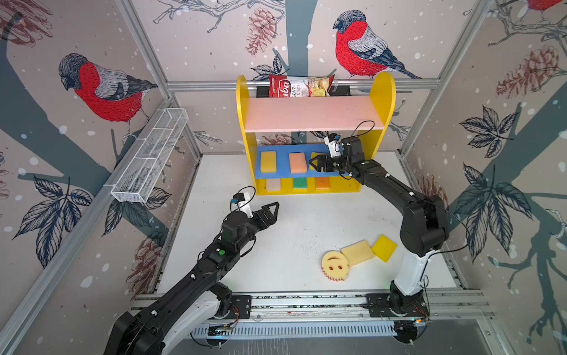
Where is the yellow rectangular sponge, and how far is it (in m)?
(268, 161), 0.976 m
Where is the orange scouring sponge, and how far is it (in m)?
(322, 183), 1.062 m
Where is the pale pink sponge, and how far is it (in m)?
(273, 184), 1.048 m
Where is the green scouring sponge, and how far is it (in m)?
(299, 183), 1.067 m
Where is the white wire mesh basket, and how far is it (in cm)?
(137, 181), 71.7 cm
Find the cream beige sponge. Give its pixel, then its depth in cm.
(358, 252), 85.8 cm
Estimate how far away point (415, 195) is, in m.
0.54
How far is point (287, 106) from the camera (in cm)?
82.8
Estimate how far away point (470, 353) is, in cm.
67.9
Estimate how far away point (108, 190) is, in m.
0.63
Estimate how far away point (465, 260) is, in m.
0.85
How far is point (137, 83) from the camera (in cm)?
80.6
